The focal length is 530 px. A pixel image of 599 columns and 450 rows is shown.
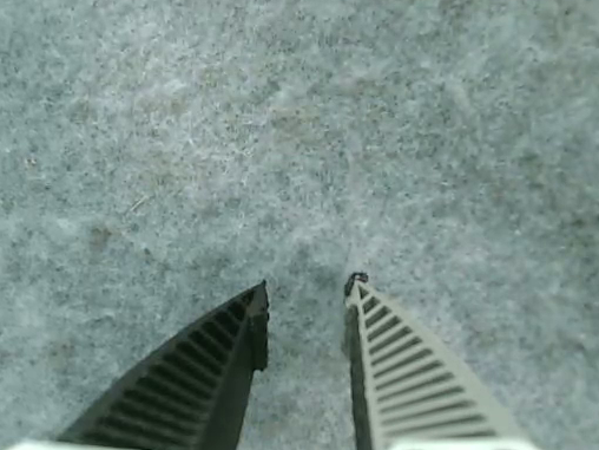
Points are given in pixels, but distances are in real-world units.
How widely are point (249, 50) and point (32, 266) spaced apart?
0.257ft

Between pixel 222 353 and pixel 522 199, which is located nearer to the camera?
pixel 222 353

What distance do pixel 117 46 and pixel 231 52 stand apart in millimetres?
31

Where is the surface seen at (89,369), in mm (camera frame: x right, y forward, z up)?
(-52, 132, -36)

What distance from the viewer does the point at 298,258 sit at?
130 mm

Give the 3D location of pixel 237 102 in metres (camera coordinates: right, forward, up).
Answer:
(-0.016, 0.134, 0.031)

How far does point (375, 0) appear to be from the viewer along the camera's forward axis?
133mm

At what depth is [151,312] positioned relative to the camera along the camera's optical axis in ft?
0.43

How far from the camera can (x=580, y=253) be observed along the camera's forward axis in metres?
0.12

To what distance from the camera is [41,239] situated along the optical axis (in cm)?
13.5

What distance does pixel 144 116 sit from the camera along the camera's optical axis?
0.446ft

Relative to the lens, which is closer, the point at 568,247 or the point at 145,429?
the point at 145,429

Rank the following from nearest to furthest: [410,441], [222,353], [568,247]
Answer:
1. [410,441]
2. [222,353]
3. [568,247]

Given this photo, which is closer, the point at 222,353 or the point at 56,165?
the point at 222,353

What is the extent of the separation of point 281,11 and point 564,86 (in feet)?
0.23

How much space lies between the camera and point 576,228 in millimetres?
125

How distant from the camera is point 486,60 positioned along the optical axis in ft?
0.42

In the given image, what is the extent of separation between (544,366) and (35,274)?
0.12 meters

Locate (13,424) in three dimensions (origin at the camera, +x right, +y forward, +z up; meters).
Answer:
(-0.072, 0.133, -0.050)

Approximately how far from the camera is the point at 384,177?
0.427ft

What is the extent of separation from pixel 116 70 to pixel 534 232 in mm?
111

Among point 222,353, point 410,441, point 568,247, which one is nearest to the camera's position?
point 410,441
